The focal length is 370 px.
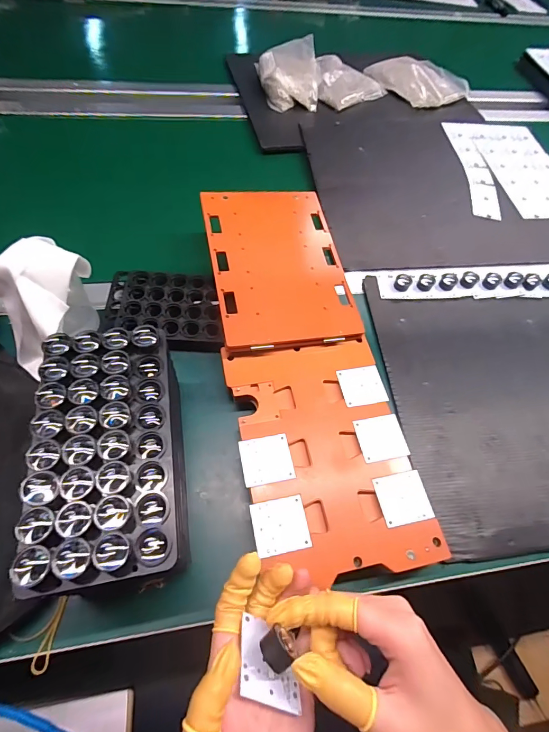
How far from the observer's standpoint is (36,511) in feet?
0.806

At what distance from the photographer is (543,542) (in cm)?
37.5

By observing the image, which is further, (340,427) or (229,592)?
(340,427)

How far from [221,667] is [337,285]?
0.378 meters

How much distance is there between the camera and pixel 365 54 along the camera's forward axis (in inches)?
40.80

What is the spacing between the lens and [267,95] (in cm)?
71.5

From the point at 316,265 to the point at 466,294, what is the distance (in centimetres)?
22.8

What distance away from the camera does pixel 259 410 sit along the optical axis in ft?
1.271

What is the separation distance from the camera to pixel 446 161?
2.214ft

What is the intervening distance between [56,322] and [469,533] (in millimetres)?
457

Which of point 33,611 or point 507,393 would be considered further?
point 507,393

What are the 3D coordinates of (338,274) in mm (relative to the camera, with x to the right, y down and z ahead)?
(79, -113, 462)

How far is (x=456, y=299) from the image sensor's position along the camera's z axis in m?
0.522

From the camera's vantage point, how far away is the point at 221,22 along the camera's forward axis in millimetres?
1038

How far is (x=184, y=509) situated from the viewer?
1.186 ft

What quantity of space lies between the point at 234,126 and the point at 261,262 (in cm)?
44.7

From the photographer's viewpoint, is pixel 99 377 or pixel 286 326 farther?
pixel 286 326

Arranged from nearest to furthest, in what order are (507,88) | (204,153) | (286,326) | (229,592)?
1. (229,592)
2. (286,326)
3. (204,153)
4. (507,88)

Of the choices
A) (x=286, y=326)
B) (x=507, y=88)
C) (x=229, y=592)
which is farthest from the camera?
(x=507, y=88)

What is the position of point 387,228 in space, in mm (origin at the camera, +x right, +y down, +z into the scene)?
(185, -224, 609)

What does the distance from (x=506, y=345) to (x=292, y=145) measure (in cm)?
47.6

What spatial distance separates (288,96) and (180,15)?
23.59 inches

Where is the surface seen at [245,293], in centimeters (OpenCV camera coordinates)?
(-3.4, -8.3, 42.8)
